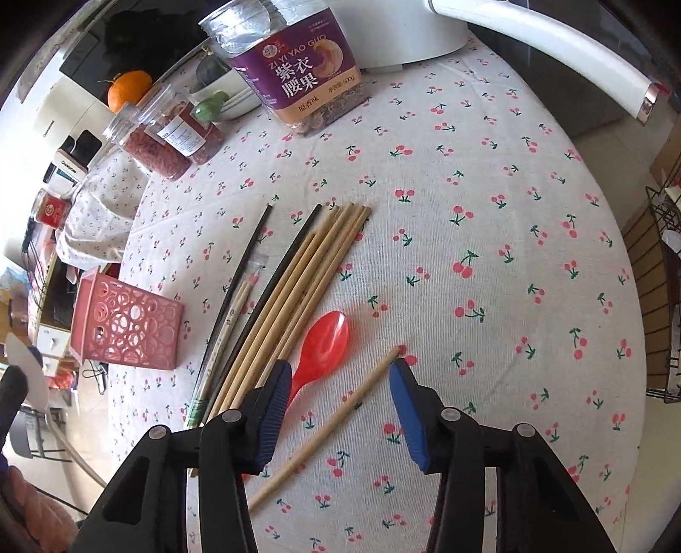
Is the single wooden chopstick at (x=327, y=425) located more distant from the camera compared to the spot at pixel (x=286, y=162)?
no
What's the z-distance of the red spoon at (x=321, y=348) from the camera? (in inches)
~6.5 inches
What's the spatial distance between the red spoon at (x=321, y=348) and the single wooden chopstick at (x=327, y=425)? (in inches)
~2.0 inches
